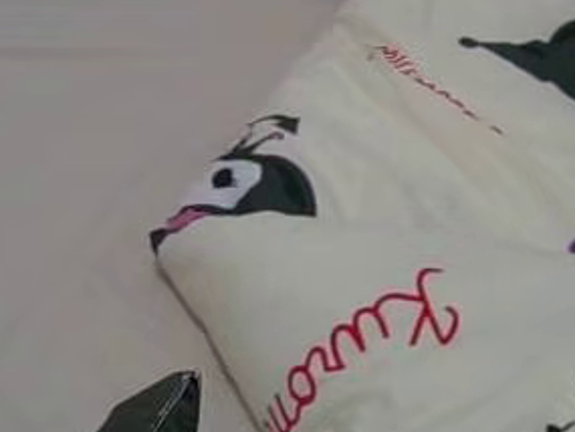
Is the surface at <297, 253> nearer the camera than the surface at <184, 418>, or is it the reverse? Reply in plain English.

Out of the surface at <297, 253> and the surface at <184, 418>, closest to the camera is the surface at <184, 418>.

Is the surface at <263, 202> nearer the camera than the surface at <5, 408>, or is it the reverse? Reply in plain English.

Out of the surface at <263, 202> and the surface at <5, 408>, closest to the camera is the surface at <5, 408>.

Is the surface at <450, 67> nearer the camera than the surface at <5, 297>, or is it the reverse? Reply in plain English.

Out of the surface at <450, 67> and the surface at <5, 297>, closest to the camera is the surface at <5, 297>.

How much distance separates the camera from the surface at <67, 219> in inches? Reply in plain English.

The camera sees the surface at <67, 219> at a depth of 23.6 in.

